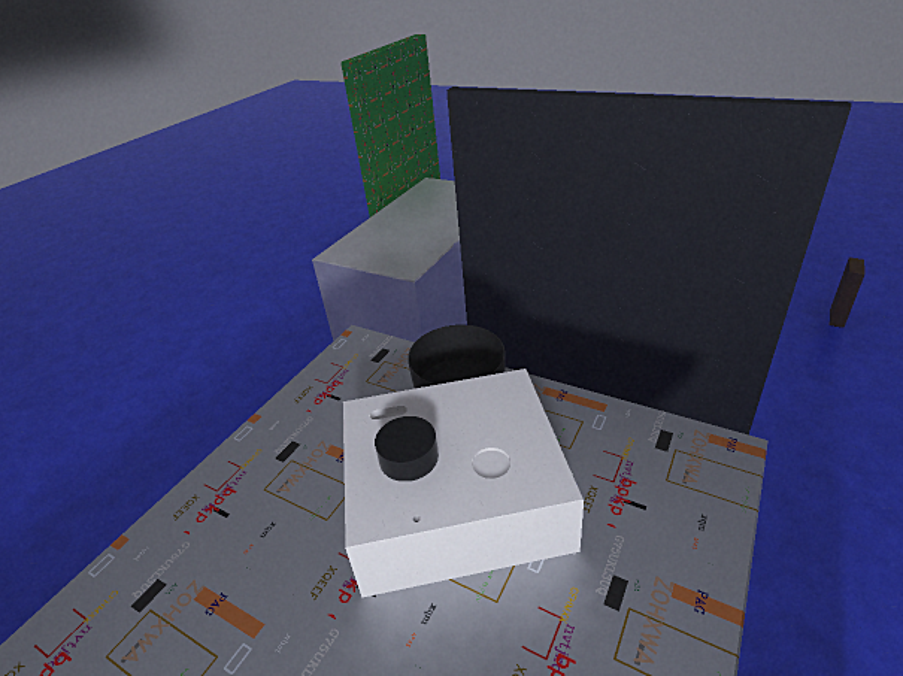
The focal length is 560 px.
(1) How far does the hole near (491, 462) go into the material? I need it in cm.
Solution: 0.3cm.
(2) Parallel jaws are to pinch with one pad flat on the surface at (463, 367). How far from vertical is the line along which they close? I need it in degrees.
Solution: 0 deg.
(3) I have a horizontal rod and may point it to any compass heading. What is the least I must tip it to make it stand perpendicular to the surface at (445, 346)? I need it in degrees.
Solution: 3 deg.
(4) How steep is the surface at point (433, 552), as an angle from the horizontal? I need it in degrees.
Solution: 90 deg.
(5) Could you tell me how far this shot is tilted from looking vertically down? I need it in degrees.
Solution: 53 deg.
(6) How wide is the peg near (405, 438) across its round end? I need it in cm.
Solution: 5.0cm.
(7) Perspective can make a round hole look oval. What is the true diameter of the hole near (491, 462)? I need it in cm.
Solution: 3.2cm.
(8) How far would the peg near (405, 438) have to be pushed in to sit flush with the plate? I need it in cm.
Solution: 2.3cm.
